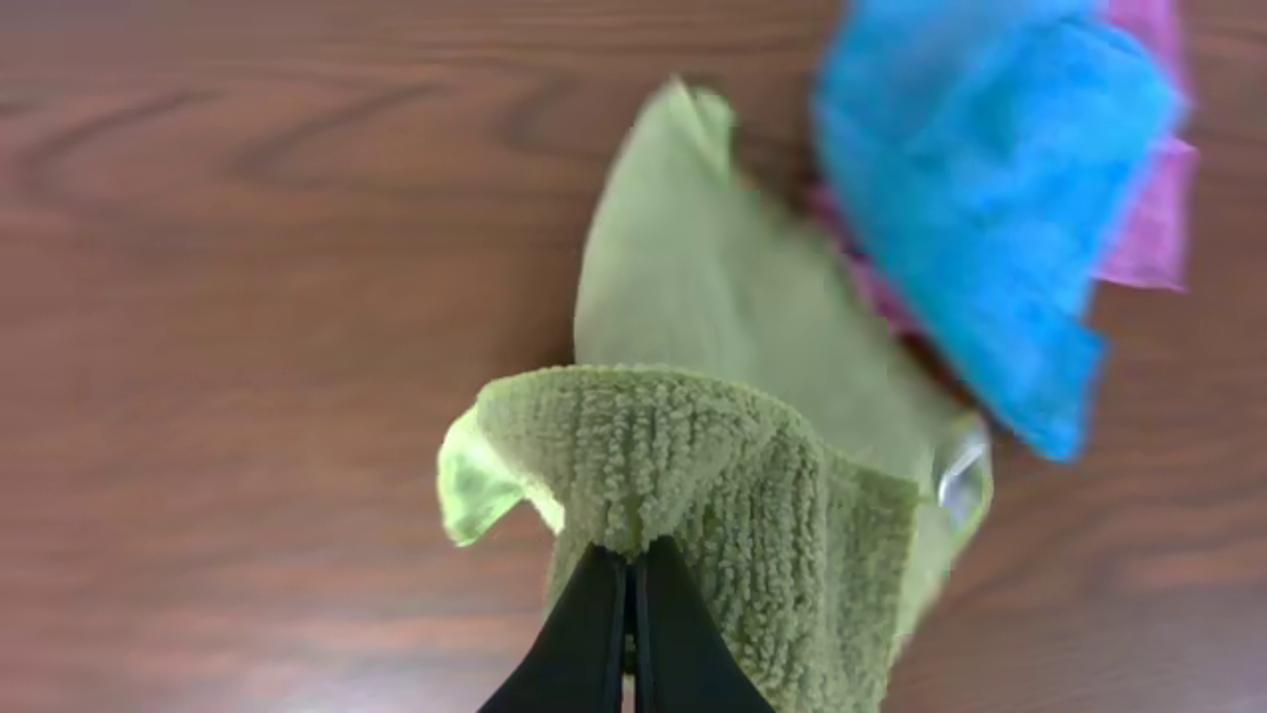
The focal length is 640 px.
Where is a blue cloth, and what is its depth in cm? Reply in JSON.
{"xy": [996, 107], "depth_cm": 29.9}
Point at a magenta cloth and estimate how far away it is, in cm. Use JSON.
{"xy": [1141, 264], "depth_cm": 33.9}
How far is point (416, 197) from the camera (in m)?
0.329
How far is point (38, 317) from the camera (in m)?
0.307
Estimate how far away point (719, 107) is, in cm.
34.8
